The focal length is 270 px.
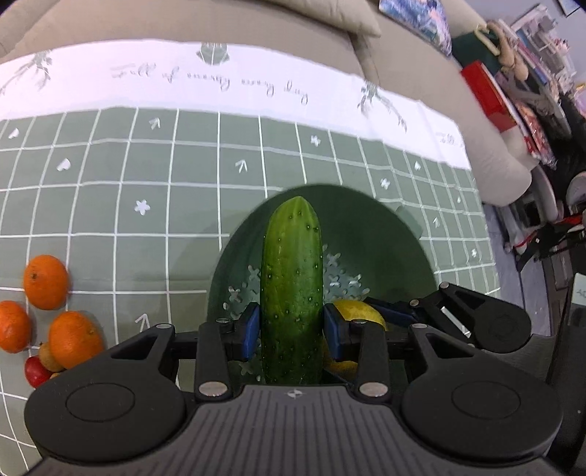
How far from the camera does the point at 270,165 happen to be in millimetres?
282

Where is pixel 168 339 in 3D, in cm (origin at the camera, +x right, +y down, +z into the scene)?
(-4.4, 3.3, 8.4)

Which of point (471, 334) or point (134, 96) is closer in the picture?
point (471, 334)

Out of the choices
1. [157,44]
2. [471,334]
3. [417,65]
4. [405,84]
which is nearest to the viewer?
[471,334]

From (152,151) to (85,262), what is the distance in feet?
0.409

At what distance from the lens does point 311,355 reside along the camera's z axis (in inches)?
5.31

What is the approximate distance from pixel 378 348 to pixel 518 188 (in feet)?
4.163

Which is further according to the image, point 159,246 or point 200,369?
point 159,246

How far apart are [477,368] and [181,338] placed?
10.1 centimetres

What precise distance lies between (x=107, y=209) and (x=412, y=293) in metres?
0.289

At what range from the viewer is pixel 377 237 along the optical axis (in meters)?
0.240

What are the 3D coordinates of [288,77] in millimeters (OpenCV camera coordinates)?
(-9, -242, 340)

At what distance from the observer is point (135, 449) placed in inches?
1.40

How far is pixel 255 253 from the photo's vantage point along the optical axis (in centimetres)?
22.5

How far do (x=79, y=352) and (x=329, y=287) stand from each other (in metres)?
0.228

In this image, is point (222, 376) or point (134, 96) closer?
point (222, 376)

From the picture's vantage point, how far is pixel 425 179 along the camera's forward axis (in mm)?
393

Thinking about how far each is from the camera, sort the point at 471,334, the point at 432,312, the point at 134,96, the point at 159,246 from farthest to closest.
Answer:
the point at 134,96
the point at 159,246
the point at 432,312
the point at 471,334

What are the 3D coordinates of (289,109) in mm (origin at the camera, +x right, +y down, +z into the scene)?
(-7, -173, 320)

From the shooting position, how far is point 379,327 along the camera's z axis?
9.9 cm

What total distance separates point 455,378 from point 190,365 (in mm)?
198

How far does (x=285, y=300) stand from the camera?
5.37 inches

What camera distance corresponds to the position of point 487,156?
2.253ft
